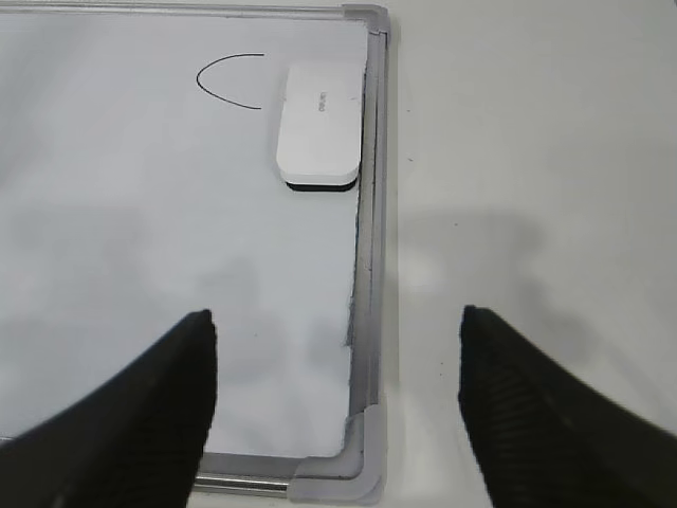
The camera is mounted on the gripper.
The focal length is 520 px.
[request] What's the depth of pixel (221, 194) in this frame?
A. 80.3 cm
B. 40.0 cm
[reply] B
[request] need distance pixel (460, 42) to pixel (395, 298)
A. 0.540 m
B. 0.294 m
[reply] B
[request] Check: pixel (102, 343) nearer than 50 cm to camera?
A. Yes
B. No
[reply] A
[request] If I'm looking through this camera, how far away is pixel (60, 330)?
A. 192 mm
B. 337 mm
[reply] B
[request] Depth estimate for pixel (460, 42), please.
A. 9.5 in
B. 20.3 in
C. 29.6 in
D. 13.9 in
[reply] B
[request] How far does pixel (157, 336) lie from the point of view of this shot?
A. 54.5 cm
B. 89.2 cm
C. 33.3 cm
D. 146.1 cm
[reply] C
